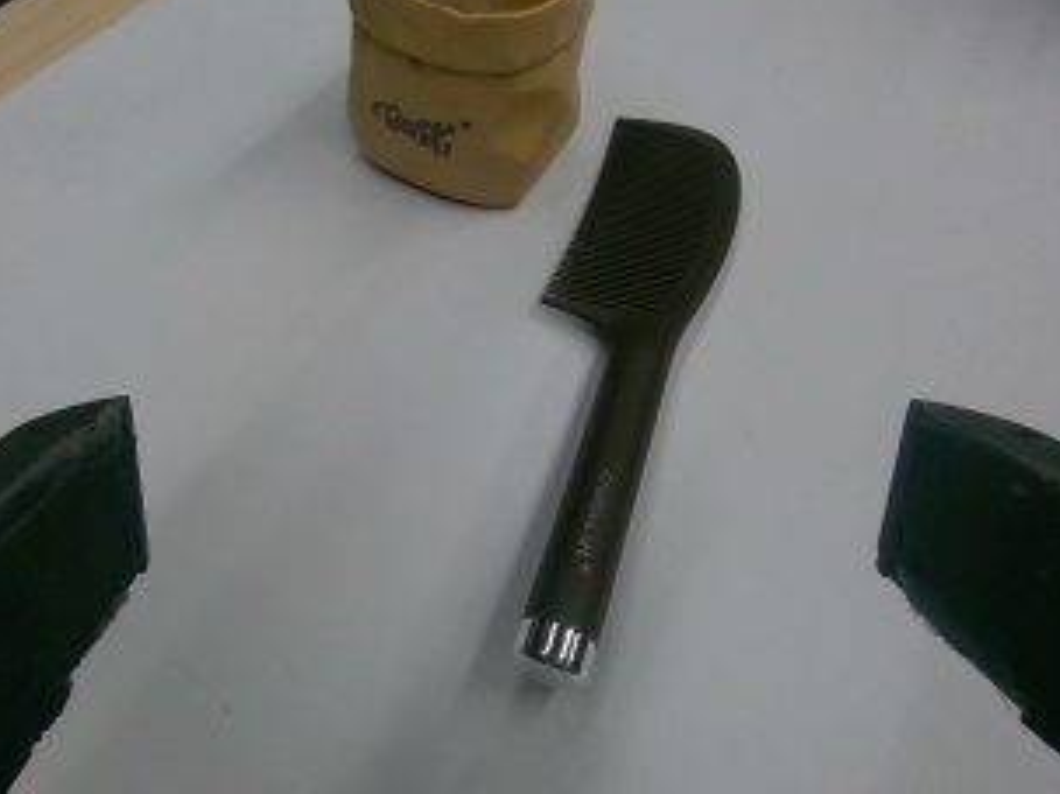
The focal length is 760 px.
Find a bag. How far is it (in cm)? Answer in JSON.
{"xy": [467, 61], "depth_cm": 22.9}
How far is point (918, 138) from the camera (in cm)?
29.7
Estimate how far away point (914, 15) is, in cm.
34.0
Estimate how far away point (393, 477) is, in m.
0.223
